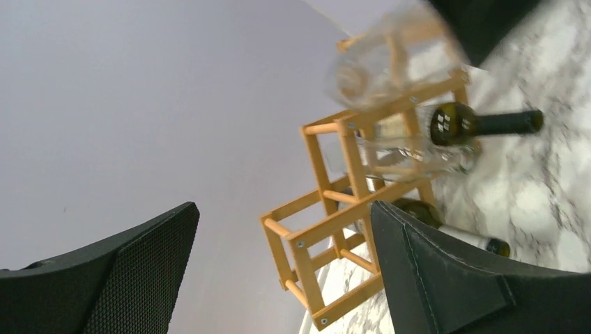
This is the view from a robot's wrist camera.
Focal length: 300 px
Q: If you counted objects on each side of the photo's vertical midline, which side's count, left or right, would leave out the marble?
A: left
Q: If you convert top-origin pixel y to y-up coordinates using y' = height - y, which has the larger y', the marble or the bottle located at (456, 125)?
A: the bottle
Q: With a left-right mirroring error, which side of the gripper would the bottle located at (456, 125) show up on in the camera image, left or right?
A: left
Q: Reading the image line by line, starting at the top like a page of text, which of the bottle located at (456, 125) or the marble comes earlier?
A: the bottle
